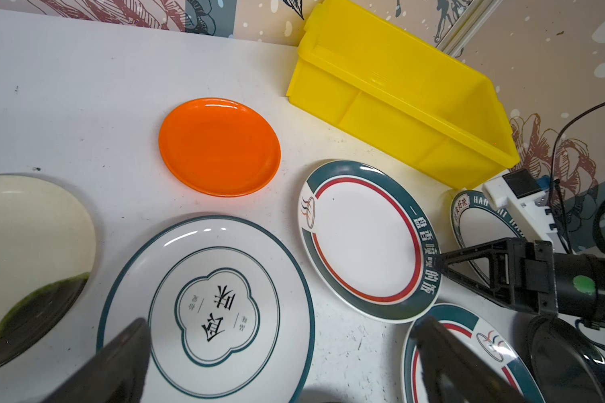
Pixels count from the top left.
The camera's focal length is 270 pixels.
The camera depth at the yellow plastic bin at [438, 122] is 396 millimetres.
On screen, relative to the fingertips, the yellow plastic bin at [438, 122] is higher.
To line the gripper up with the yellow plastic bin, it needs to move 228 millimetres right.
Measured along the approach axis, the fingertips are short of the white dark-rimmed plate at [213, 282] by 130 millimetres.
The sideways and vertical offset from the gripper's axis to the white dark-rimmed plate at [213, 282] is 67 millimetres left and 119 millimetres down.
